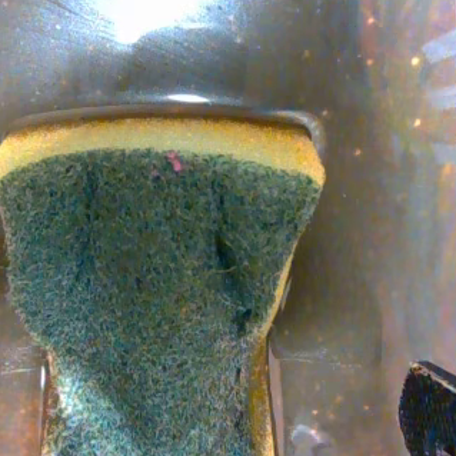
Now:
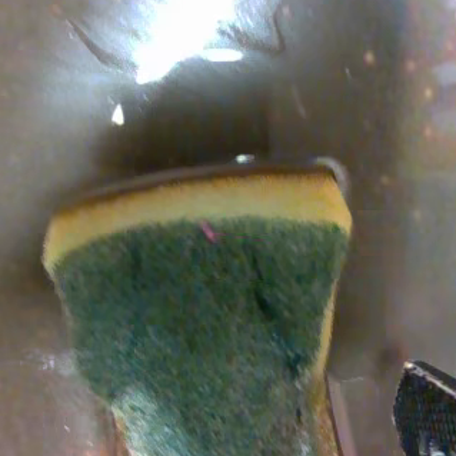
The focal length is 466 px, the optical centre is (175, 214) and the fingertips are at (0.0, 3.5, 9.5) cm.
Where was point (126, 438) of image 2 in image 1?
[58, 383]
